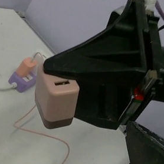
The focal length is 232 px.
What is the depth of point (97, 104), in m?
0.233
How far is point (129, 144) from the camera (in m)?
0.141
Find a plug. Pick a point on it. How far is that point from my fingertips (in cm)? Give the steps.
Where the fingertips would meet: pixel (58, 125), depth ≈ 14.9 cm
Plug: pixel (56, 99), depth ≈ 17.8 cm
Ahead = object depth − fingertip depth = 17.8 − 14.9 = 2.9 cm
Right of the fingertips ≈ -0.3 cm
Down from the fingertips ≈ -1.6 cm
Straight-line distance = √(ahead² + right² + down²) = √(2.9² + (-0.3)² + (-1.6)²) = 3.3 cm
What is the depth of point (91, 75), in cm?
18.3
